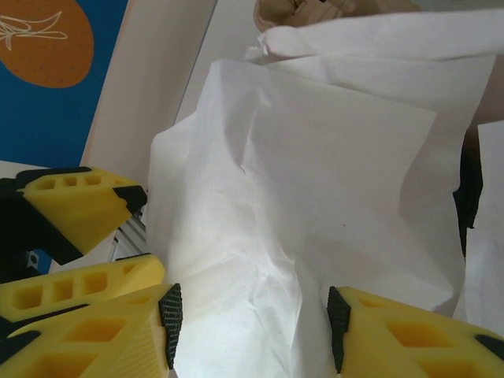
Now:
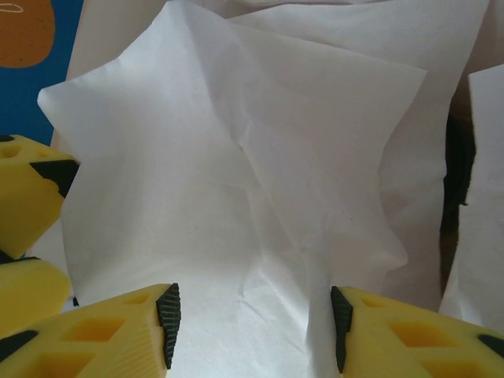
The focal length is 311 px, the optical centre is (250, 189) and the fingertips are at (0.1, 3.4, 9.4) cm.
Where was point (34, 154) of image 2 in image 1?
[112, 181]
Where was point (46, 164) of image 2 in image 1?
[122, 189]
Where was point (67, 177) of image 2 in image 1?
[135, 197]
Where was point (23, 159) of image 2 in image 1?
[105, 185]
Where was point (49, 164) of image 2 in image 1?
[124, 188]
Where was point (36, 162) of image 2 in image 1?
[116, 187]
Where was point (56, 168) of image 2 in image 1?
[128, 191]
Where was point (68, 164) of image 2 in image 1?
[136, 189]
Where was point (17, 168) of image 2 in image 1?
[103, 192]
